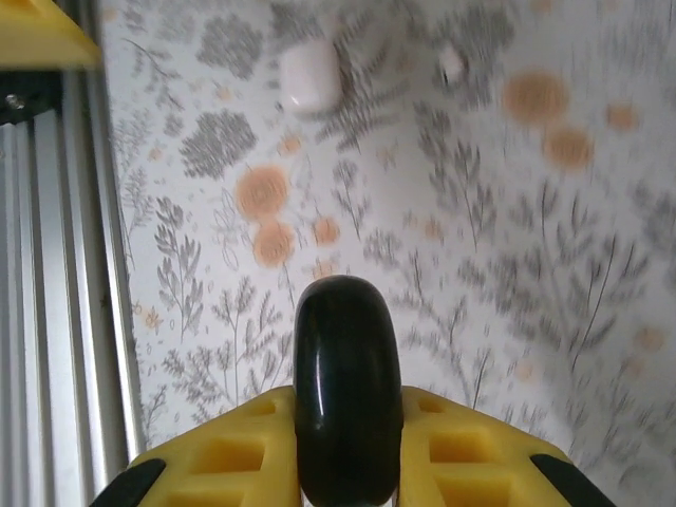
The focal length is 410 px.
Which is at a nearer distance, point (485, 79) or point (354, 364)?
point (354, 364)

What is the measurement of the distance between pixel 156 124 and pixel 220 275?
0.479 ft

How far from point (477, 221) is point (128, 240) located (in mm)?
252

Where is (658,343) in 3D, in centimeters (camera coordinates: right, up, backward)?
(17.0, -4.9, -21.9)

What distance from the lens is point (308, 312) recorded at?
0.275ft

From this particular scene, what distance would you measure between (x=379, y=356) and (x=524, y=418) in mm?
189

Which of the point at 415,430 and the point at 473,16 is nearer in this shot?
the point at 415,430

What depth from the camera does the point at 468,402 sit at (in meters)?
0.231

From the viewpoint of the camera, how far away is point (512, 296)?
0.241 metres

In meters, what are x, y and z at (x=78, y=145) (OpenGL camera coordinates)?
(-0.227, 0.093, -0.352)

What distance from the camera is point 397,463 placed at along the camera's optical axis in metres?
0.071

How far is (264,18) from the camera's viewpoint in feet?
1.114

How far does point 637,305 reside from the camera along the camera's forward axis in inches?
8.88

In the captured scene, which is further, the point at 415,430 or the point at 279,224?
the point at 279,224

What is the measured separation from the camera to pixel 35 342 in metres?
0.305

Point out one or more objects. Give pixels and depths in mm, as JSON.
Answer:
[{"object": "table", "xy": [507, 317], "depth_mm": 239}, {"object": "black earbud", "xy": [346, 359], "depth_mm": 74}, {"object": "charging case", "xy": [310, 76], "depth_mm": 304}]

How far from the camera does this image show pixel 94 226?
329 millimetres
